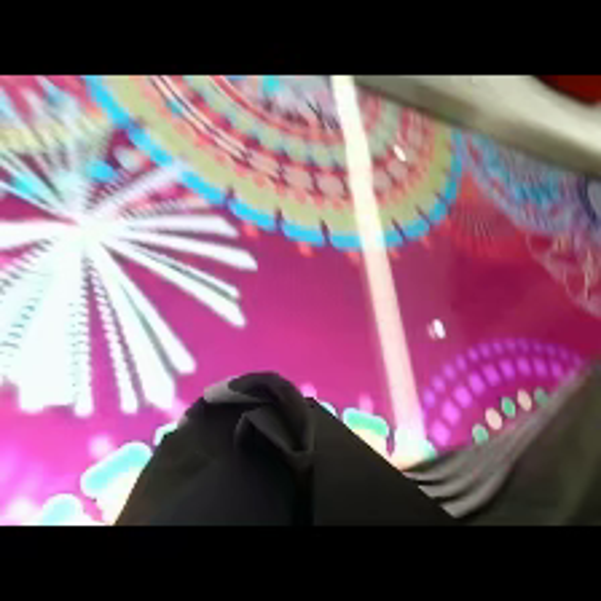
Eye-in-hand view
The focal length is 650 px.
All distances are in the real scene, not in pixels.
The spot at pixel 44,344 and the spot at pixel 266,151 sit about 35 centimeters from each other.
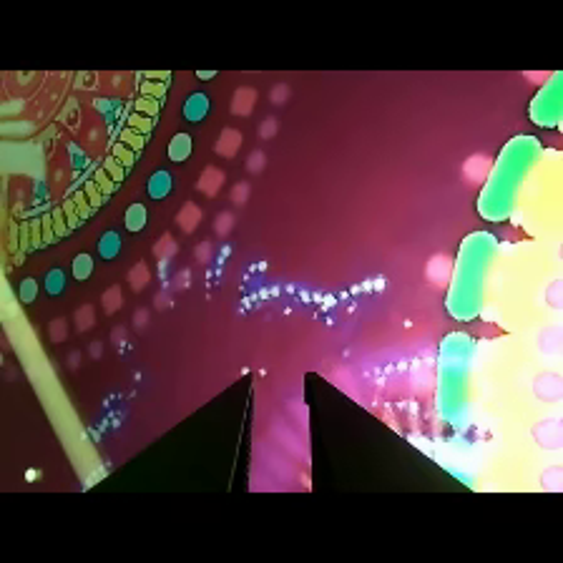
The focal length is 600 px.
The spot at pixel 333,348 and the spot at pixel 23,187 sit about 34 centimeters from each other.
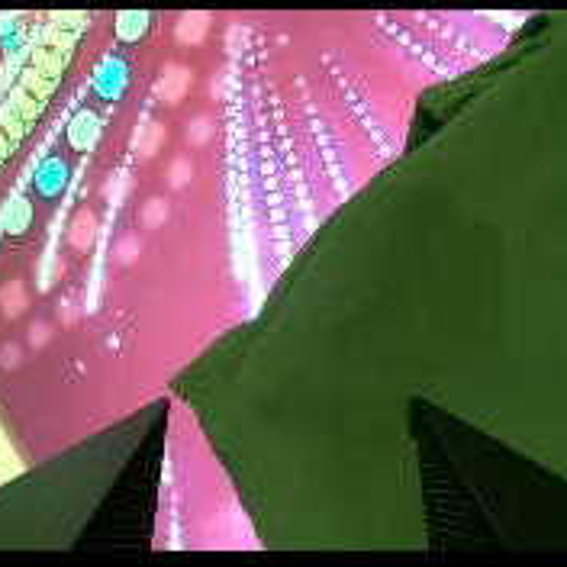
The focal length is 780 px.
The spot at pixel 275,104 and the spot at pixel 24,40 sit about 18 centimeters from each other.
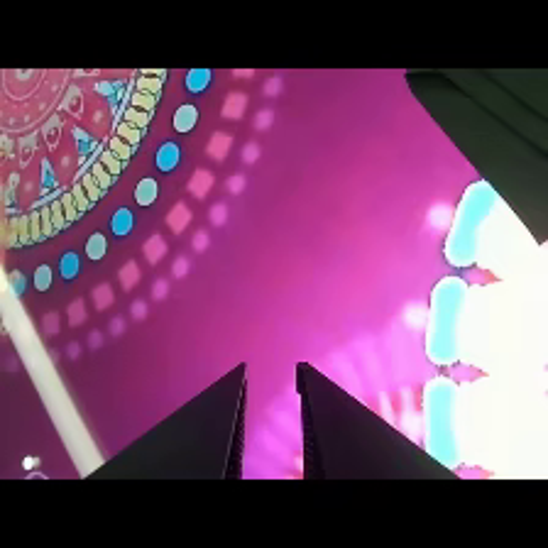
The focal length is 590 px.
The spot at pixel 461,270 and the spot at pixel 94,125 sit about 33 centimeters from each other.
